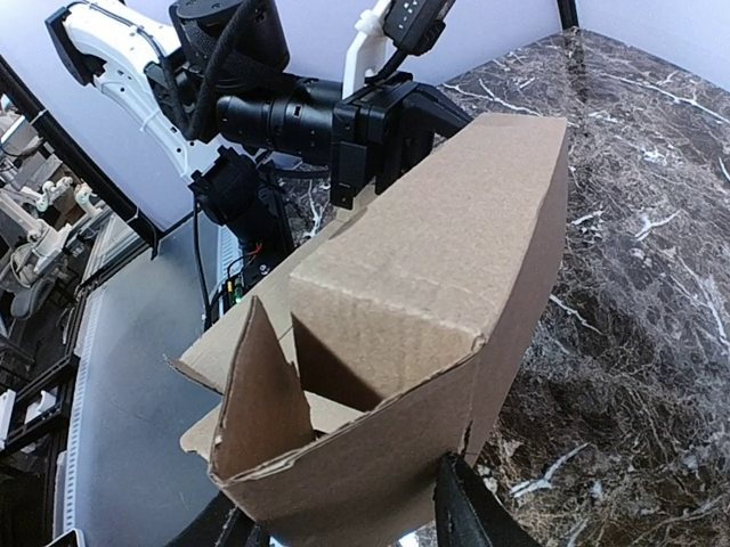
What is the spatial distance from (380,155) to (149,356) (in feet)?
1.623

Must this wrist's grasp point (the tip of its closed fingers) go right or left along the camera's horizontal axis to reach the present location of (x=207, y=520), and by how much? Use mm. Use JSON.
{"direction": "left", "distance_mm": 29}

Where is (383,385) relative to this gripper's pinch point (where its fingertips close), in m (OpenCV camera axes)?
(0.007, -0.024, 0.003)

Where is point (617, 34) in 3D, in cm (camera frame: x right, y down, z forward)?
(52.0, -47.4, 54.8)

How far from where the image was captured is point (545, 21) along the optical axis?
0.657m

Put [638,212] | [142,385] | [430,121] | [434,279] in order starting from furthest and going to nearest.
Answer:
[142,385], [638,212], [430,121], [434,279]

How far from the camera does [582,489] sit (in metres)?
0.228

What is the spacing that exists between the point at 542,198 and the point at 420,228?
46 millimetres

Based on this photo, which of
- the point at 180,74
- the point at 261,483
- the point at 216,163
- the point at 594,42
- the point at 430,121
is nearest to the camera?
the point at 261,483

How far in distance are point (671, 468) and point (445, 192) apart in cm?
28.2

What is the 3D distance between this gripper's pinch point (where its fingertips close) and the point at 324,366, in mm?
30

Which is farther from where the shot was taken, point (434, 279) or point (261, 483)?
point (434, 279)

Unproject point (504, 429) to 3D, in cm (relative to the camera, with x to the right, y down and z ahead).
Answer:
(12.2, 12.5, 28.5)

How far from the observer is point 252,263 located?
53.5 cm

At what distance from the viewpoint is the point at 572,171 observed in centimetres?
40.7

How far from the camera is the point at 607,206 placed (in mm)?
360

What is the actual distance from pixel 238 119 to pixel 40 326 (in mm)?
3681

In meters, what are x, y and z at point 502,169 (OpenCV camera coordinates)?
(0.056, -0.040, 0.137)

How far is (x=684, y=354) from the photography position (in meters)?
0.242

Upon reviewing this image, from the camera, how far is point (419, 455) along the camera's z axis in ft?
0.272

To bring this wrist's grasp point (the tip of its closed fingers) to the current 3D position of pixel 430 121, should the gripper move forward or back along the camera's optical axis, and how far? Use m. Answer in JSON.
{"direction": "forward", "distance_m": 0.109}

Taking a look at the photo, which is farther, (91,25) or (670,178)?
(670,178)

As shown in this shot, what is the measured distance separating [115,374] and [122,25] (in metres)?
0.513

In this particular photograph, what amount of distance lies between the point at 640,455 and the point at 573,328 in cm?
12.7

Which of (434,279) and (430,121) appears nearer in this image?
(434,279)

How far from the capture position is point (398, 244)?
4.04 inches

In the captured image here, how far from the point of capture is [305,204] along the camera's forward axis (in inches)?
23.12
